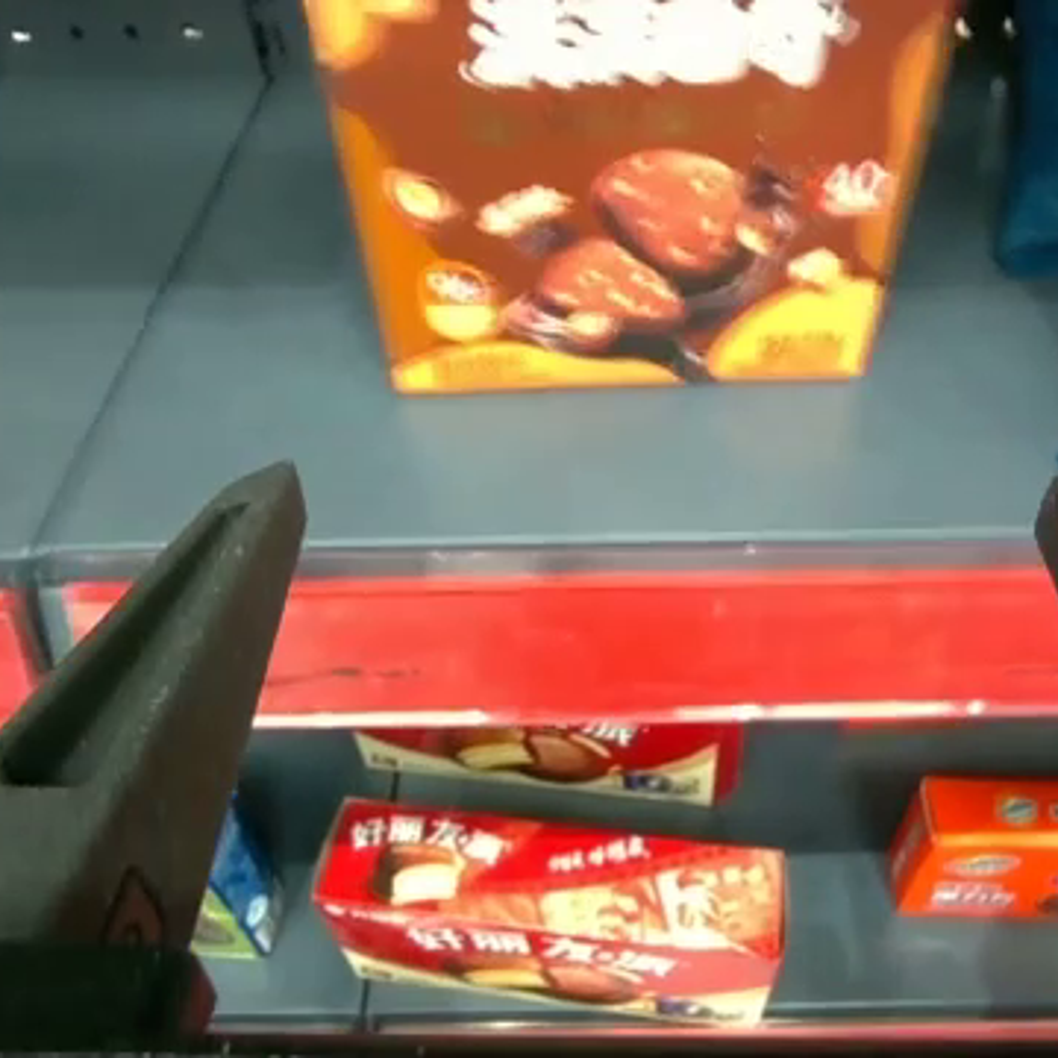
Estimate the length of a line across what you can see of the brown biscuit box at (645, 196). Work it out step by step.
Actual size ≈ 13.0 cm
Opposite edges: (351, 196), (909, 196)
Apparent size = 909 − 351 = 558 px
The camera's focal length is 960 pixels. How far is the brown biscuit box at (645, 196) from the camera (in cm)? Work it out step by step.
Depth = focal length × actual size / apparent size = 960 × 13.0 / 558 = 22.4 cm
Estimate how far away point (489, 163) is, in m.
0.21
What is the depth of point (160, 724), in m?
0.08
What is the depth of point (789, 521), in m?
0.23
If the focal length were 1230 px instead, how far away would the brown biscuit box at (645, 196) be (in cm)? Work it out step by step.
Depth = focal length × actual size / apparent size = 1230 × 13.0 / 558 = 28.7 cm
